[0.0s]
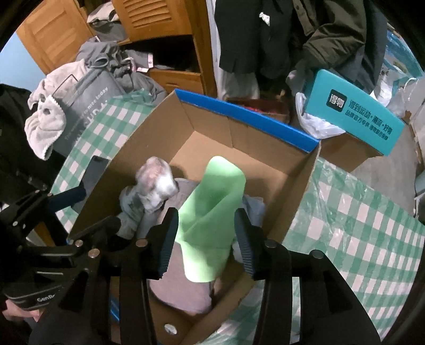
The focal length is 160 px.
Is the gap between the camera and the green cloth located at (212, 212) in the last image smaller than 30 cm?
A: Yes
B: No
A

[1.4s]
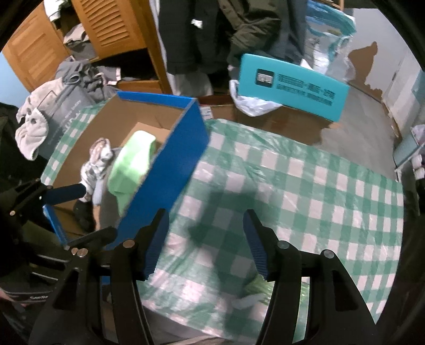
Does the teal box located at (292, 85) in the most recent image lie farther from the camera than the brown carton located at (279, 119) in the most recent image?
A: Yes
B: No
B

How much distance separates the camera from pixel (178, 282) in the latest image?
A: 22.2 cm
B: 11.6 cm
A

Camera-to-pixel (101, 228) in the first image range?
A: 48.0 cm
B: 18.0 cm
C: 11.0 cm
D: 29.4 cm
C

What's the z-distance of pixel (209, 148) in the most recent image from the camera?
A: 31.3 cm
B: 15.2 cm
A

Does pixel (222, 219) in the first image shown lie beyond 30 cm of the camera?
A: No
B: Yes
A

